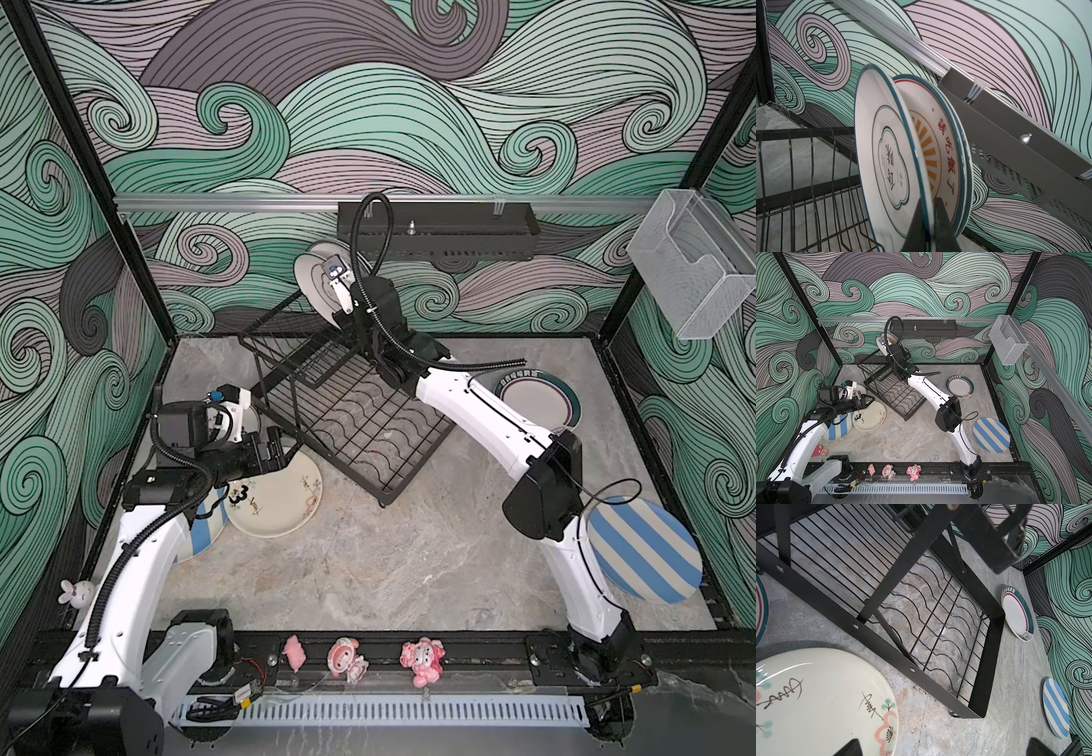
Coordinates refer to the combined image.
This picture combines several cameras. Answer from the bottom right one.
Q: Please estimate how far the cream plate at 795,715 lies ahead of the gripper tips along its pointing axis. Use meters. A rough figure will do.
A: Around 0.09 meters.
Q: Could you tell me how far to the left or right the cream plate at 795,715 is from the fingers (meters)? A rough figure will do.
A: 0.18 meters left.
